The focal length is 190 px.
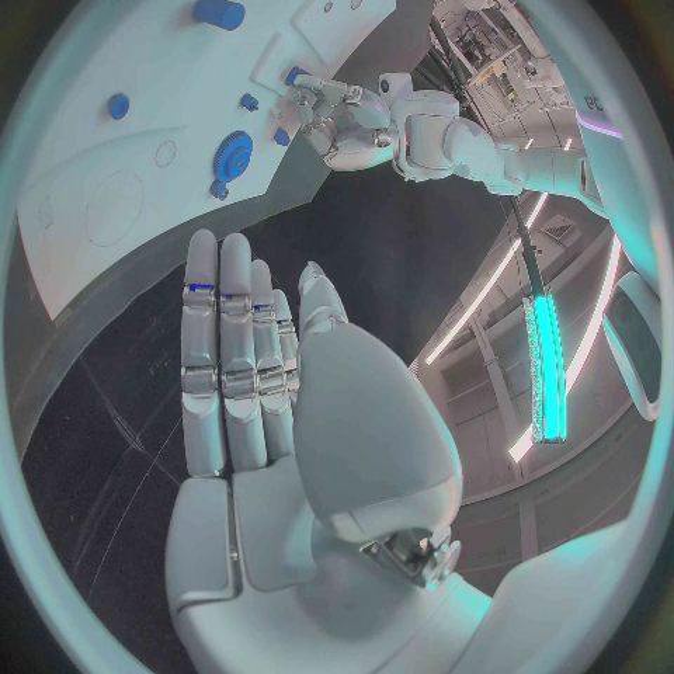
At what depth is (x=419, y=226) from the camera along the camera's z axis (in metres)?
0.974

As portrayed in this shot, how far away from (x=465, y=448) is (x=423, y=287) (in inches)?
71.00

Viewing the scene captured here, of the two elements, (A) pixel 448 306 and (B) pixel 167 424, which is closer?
(B) pixel 167 424

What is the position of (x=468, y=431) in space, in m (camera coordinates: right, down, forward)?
(1.714, 0.950, 1.869)

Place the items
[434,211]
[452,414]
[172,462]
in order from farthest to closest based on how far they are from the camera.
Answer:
[452,414] → [434,211] → [172,462]

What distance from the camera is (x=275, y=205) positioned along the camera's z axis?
46.1cm

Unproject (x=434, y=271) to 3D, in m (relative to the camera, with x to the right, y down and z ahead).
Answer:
(0.673, -0.335, 1.086)

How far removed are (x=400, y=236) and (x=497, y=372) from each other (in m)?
1.726

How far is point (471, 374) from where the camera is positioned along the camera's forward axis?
2.236 meters

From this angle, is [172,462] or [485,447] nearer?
[172,462]

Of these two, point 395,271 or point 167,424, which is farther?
point 395,271

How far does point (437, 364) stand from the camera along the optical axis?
2.676 metres

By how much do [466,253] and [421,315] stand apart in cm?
46.5

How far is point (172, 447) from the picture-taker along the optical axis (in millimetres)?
495

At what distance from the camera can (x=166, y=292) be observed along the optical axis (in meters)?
0.601

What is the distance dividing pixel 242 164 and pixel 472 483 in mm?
2570

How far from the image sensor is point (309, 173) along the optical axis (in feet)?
1.613

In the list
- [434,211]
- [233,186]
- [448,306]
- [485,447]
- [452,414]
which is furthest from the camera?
[452,414]

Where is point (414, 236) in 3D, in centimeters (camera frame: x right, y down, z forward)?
(50.7, -48.0, 100.8)

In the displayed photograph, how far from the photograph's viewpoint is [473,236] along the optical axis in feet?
3.093

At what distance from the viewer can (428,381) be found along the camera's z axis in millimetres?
2252

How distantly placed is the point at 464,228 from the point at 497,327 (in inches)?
75.63

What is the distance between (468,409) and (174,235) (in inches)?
113.39
